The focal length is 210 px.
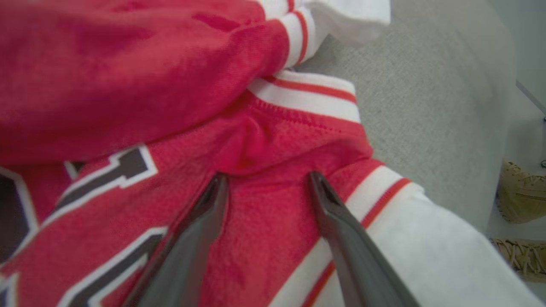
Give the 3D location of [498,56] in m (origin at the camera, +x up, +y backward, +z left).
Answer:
(0.110, -0.238, -0.273)

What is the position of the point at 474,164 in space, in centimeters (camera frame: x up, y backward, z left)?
(-1.3, -15.2, -15.1)

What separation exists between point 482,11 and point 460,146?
0.912 ft

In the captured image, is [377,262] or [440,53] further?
[440,53]

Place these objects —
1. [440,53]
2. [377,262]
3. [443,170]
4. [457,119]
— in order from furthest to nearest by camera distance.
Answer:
[440,53]
[457,119]
[443,170]
[377,262]

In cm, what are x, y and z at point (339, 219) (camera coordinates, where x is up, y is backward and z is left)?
(-2.7, -7.7, -2.5)

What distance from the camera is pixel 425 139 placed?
0.14 m

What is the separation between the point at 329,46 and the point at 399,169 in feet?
0.30

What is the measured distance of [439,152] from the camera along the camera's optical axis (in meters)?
0.14

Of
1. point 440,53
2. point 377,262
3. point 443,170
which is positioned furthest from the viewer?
point 440,53

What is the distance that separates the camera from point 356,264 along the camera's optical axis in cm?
6.3

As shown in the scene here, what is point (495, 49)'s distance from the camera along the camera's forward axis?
24.2 centimetres

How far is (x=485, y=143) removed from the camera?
0.542 ft

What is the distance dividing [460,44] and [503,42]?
0.433ft

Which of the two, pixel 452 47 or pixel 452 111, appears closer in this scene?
pixel 452 111

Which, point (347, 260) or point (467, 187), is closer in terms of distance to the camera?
point (347, 260)

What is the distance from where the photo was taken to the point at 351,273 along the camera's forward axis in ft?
0.20

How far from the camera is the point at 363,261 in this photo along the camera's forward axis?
6.3 centimetres

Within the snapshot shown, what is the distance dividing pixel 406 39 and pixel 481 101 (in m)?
0.09

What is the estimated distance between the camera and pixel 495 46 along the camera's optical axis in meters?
0.24

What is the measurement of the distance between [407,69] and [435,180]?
0.288ft

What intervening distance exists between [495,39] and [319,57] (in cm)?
29.9

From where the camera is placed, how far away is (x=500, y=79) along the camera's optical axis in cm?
21.7
